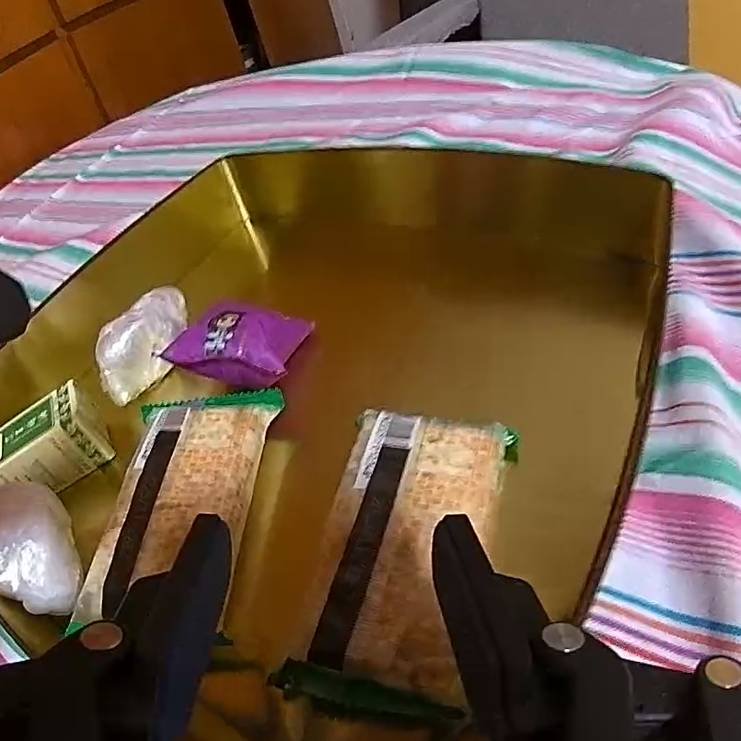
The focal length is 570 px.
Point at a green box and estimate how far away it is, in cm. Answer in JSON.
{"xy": [37, 441], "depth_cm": 22.0}
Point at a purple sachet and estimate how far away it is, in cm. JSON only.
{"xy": [240, 341], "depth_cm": 23.0}
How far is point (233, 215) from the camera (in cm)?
36.5
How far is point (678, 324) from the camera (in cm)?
20.8
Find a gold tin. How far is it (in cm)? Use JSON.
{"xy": [436, 177], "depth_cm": 28.3}
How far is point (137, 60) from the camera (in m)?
0.854
